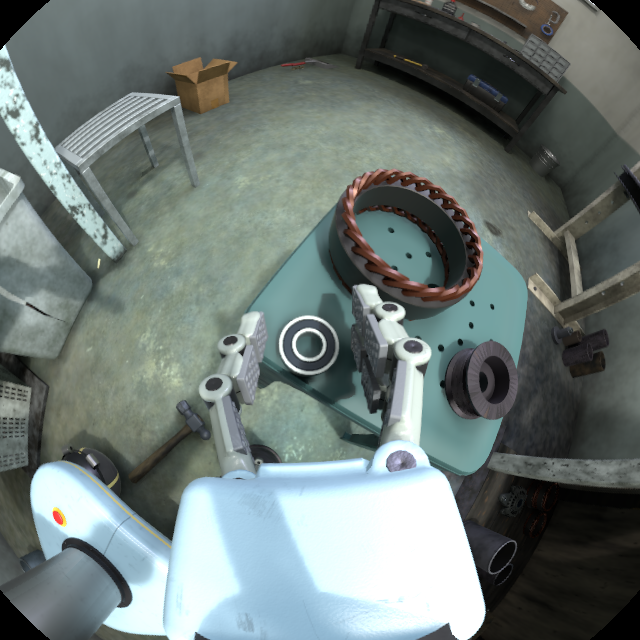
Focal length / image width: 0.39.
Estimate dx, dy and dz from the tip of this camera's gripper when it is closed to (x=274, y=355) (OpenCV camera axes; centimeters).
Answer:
(-2.5, 1.9, 2.3)

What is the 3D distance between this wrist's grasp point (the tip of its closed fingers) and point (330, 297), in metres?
0.05

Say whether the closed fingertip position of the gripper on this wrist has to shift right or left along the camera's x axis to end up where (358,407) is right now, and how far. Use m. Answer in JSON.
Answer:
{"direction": "right", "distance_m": 0.033}

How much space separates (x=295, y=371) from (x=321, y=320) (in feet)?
0.12

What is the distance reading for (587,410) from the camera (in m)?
0.71

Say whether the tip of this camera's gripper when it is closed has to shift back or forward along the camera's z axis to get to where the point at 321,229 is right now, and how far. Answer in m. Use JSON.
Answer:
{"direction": "forward", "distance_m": 0.060}

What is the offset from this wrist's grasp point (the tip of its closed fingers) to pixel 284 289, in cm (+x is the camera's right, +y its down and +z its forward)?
(-2.0, -2.7, 3.8)

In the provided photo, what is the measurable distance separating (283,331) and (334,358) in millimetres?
37

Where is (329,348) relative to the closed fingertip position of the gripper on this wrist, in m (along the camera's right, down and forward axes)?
(0.013, 0.014, 0.018)

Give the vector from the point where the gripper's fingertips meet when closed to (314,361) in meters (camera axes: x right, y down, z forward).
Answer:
(0.003, 0.022, 0.014)

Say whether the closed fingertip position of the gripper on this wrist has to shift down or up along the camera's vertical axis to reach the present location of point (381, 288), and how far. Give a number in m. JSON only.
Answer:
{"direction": "up", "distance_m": 0.024}

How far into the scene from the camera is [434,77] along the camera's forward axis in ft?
4.11

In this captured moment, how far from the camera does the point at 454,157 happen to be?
114.0 cm

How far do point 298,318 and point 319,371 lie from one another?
3.7 cm

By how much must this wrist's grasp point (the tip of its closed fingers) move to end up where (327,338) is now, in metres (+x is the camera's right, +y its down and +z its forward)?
(0.011, 0.007, 0.020)

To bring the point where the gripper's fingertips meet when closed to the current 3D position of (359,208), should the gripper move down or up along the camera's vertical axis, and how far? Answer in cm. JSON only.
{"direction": "up", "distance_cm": 9.9}

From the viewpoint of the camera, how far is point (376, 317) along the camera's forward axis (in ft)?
0.38

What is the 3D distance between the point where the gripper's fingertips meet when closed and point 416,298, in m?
0.07

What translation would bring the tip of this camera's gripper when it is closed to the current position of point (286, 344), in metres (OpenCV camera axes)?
(-0.015, 0.011, 0.015)

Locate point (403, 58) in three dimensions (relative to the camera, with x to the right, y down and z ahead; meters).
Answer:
(0.733, -2.297, 1.264)
